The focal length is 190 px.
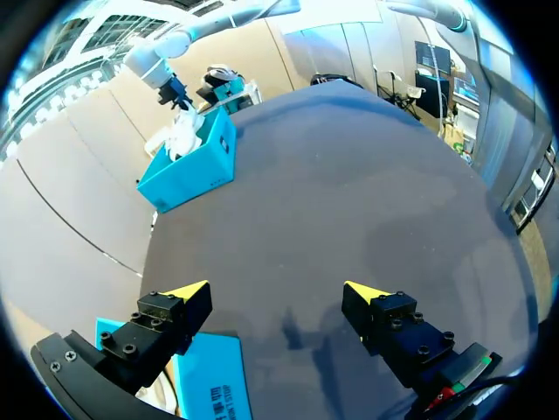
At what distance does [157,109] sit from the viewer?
1.789 m

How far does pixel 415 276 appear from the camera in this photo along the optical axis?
222mm

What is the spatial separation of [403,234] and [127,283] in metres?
1.825

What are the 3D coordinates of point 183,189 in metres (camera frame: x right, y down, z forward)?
(-0.284, -0.075, 0.504)

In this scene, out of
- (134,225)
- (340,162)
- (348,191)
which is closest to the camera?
(348,191)

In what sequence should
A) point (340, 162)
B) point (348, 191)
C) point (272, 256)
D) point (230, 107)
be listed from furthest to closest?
point (230, 107) > point (340, 162) > point (348, 191) > point (272, 256)

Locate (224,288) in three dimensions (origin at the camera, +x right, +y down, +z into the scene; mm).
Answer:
(-102, 141, 324)

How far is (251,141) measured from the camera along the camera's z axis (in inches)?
24.97

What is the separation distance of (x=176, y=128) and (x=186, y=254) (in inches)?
15.93

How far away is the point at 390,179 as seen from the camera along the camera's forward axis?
34.3cm

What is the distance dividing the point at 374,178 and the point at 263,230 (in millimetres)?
266

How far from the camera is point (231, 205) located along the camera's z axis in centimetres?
45.7

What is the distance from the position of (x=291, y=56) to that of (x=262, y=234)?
2294mm

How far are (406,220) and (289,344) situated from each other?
291 mm

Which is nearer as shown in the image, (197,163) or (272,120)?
(197,163)

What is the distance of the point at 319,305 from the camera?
0.836 ft

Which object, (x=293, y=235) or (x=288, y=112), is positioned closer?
(x=293, y=235)

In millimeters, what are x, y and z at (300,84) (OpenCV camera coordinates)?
(278, -1643, 1911)

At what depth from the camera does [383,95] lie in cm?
169.6

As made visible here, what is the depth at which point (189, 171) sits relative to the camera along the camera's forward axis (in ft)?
1.512

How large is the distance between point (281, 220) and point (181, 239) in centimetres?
28.4

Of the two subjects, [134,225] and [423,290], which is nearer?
[423,290]

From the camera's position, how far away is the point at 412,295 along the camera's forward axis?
20.7 cm
